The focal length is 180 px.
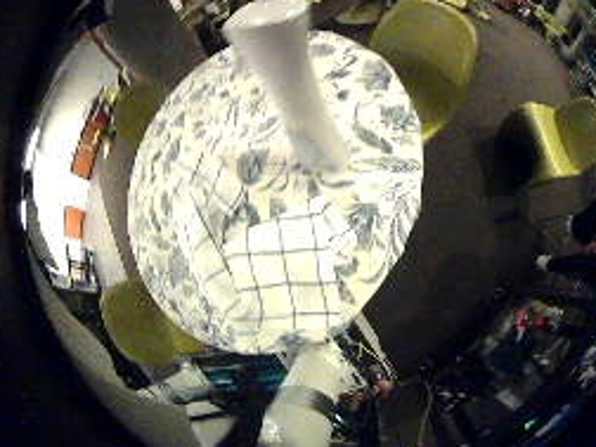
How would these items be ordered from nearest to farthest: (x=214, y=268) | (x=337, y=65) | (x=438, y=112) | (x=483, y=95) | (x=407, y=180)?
(x=407, y=180) < (x=214, y=268) < (x=337, y=65) < (x=438, y=112) < (x=483, y=95)

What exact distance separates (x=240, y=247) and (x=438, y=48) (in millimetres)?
835

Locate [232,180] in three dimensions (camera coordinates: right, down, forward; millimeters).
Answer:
(-126, -76, 334)

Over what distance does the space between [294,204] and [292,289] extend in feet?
0.48

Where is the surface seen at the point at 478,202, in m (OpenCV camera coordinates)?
(1.256, -0.091, 0.828)

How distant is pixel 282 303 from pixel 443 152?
139.2 cm

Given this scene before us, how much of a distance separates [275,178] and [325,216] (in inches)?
4.90

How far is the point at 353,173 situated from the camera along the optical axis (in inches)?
11.51

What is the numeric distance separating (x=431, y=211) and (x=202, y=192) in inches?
48.28

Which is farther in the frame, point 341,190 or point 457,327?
point 457,327

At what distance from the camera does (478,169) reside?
82.0cm

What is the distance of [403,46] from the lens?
1.241 feet

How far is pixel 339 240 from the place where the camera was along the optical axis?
0.27m

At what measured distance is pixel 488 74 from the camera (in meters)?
0.66

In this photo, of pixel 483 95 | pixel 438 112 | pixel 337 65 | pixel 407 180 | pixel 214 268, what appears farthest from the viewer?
pixel 483 95

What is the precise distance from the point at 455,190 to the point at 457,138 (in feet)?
1.47

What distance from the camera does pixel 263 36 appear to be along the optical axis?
2.87 inches

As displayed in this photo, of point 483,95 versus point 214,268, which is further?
point 483,95

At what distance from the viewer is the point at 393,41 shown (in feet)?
1.29

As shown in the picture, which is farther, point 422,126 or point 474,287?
point 474,287

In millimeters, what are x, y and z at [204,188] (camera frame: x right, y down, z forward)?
(-189, -62, 342)

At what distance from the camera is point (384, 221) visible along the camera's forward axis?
27.0 centimetres

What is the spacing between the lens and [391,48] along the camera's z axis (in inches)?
16.60
